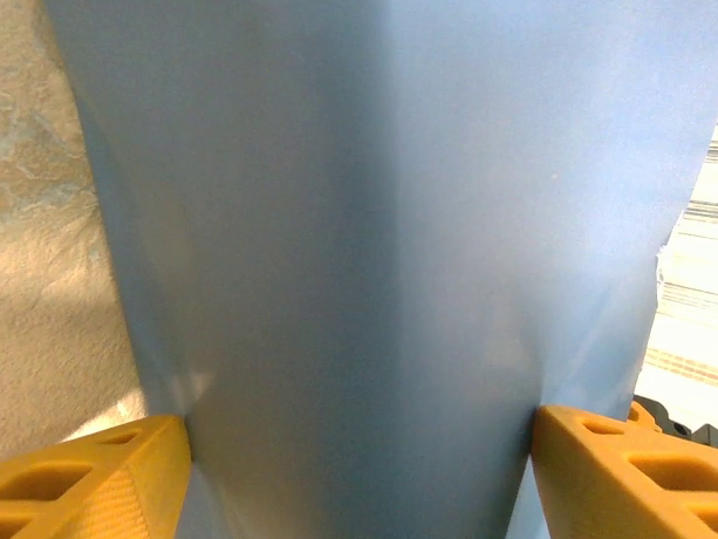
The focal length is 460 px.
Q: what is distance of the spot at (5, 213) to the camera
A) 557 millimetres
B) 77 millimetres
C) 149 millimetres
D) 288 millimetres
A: B
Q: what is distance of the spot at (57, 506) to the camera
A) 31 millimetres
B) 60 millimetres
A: B
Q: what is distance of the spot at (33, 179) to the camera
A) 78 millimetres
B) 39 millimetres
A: A
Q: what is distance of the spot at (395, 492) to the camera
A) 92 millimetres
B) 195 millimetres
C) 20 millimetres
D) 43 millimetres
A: A
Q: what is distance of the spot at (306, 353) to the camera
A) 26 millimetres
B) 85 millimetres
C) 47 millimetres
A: B
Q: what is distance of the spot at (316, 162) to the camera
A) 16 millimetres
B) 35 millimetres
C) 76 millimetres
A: C
